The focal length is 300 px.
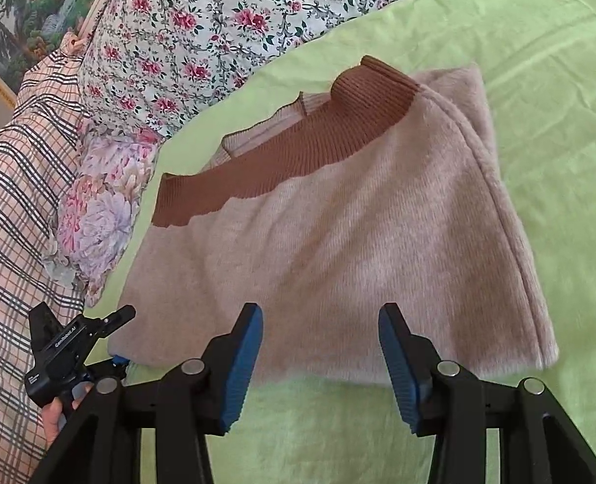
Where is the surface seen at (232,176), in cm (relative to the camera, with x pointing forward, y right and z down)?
(35.5, -8.0, -7.8)

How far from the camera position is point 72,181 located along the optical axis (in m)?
0.63

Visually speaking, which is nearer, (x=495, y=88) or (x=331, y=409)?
(x=331, y=409)

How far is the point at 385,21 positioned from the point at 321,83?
122 millimetres

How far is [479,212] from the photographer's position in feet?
0.45

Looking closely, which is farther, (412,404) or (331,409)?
(331,409)

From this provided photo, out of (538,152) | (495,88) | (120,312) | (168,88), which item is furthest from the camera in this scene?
(168,88)

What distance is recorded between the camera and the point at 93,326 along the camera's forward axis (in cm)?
26.5

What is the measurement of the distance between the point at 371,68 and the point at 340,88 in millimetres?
37

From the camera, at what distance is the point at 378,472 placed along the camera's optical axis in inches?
4.60

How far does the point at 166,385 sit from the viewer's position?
7.2 cm

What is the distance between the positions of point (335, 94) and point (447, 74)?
0.11m

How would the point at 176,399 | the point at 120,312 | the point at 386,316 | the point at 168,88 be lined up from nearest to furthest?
the point at 176,399, the point at 386,316, the point at 120,312, the point at 168,88

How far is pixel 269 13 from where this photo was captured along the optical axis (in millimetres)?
364

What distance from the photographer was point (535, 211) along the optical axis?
0.13 meters

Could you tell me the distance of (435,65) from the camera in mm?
241

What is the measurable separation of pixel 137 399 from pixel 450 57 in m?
0.34

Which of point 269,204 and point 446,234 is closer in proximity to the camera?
point 446,234

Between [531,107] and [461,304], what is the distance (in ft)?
0.54

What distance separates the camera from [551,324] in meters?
0.09

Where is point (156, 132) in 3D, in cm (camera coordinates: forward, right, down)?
(63.6, -34.5, -26.0)

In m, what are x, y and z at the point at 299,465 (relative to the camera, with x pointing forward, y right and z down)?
(0.151, -0.001, 0.141)

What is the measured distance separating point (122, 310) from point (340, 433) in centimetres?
27.5
